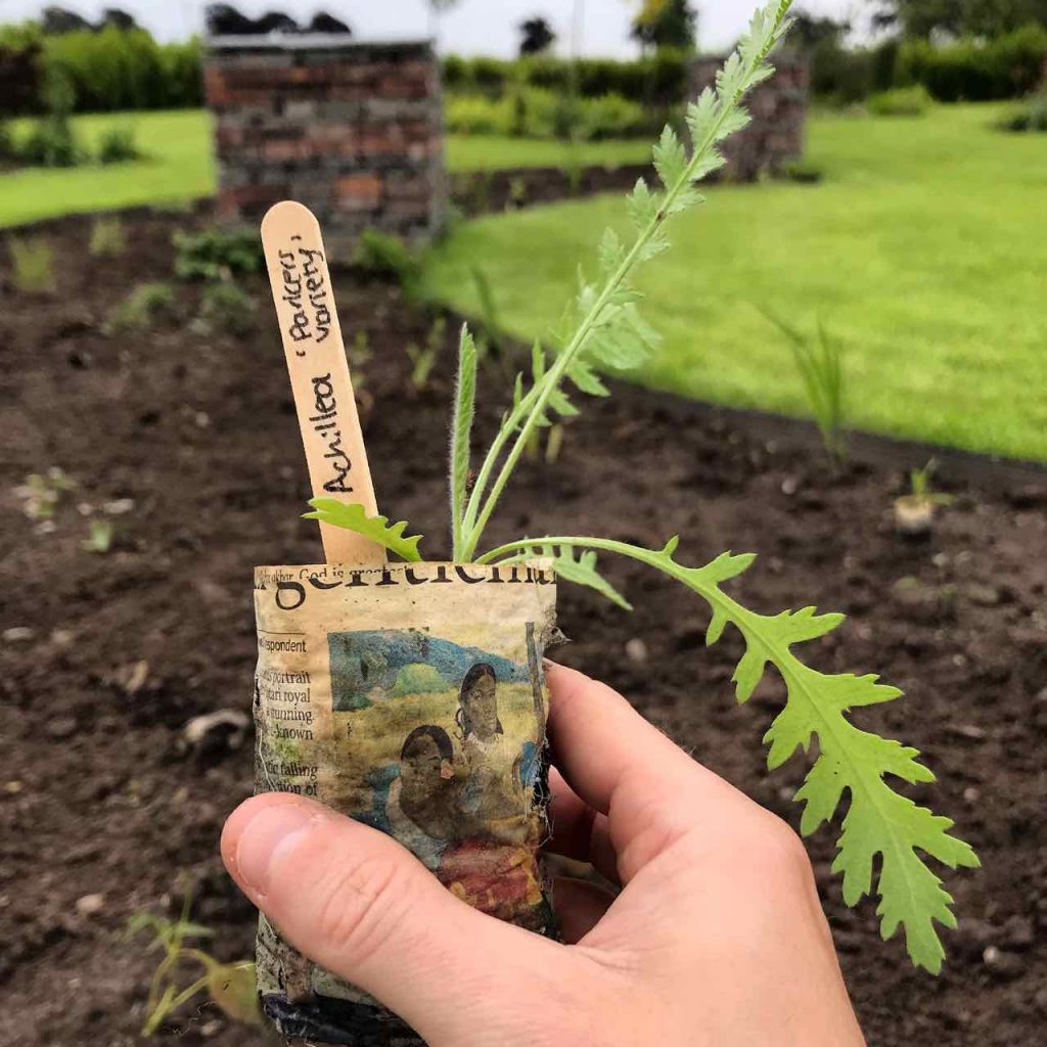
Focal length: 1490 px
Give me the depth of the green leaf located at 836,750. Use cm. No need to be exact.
40

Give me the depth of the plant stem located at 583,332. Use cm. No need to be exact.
43

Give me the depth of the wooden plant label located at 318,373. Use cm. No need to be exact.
39

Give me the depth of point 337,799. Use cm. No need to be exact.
40

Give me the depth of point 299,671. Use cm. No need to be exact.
40

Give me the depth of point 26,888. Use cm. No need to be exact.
60

